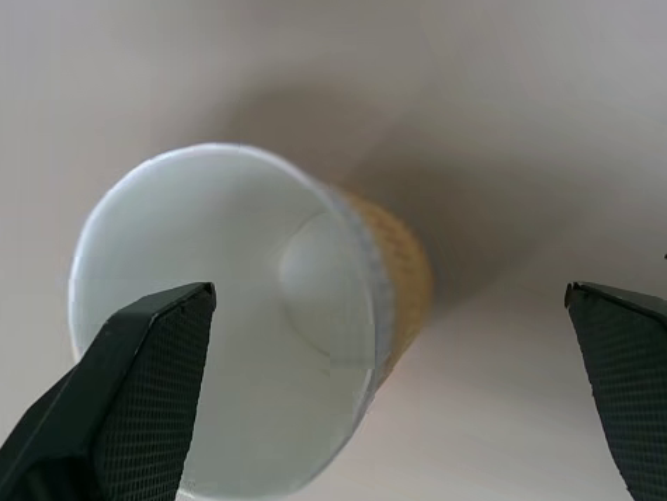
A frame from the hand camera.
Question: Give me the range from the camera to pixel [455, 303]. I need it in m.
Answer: It's roughly 0.173 m from the lens.

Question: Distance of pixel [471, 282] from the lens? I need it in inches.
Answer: Pixel [471, 282] sits about 6.8 in away.

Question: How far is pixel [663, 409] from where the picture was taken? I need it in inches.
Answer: It's about 2.9 in away.

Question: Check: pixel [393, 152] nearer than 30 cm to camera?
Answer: Yes.

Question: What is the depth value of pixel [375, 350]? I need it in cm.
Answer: 10.9 cm.

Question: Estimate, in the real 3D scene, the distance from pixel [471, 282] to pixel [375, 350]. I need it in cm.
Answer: Close to 7.2 cm.

